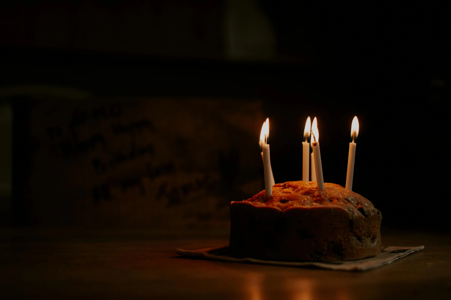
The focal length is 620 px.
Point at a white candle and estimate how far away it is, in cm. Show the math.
Position in the image: (267, 161)
Edges: (267, 119), (269, 197)
Apparent span = √((269 - 267)² + (197 - 119)²) = 78 px
Real span ≈ 7.1 cm
Distance = focal length × real span / apparent span = 620 × 7.1 / 78 = 56.4 cm
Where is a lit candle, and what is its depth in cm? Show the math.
Position in the image: (352, 153)
Edges: (347, 188), (356, 115)
Apparent span = √((356 - 347)² + (188 - 115)²) = 74 px
Real span ≈ 6.9 cm
Distance = focal length × real span / apparent span = 620 × 6.9 / 74 = 57.8 cm
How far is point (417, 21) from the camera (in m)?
0.869
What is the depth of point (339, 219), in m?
0.531
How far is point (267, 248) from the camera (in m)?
0.538
